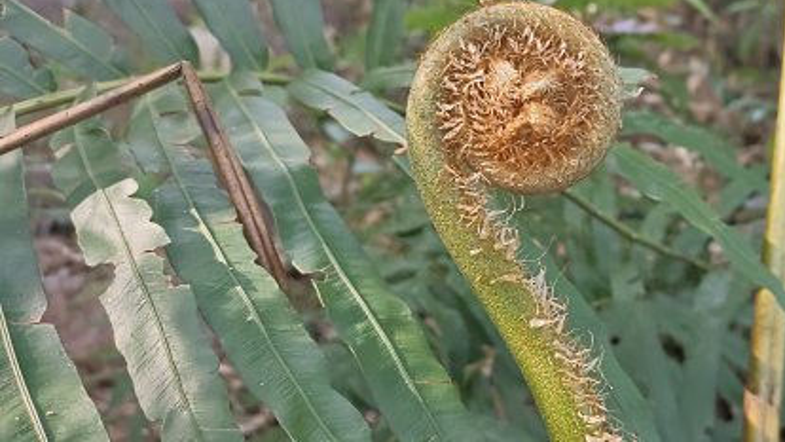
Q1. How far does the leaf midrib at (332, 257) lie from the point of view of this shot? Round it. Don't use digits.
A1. Thirty-nine centimetres.

